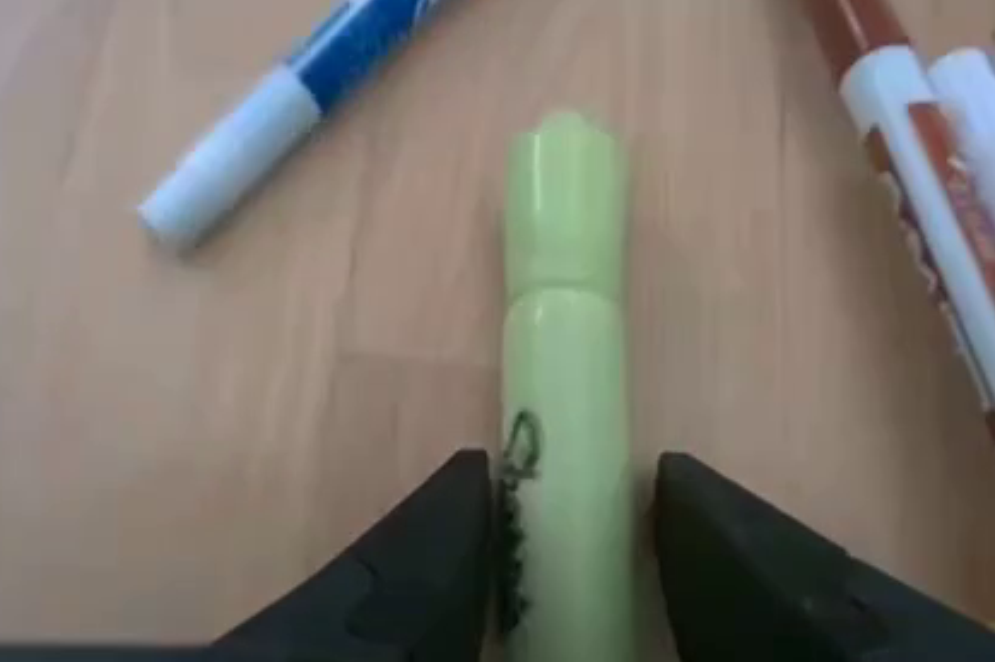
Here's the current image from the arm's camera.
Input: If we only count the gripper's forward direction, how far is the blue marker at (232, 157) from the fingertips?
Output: 0.024 metres ahead.
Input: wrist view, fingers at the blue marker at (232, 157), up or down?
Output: Up, in the image.
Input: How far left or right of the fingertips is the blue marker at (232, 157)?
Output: Approximately 0.051 metres left.
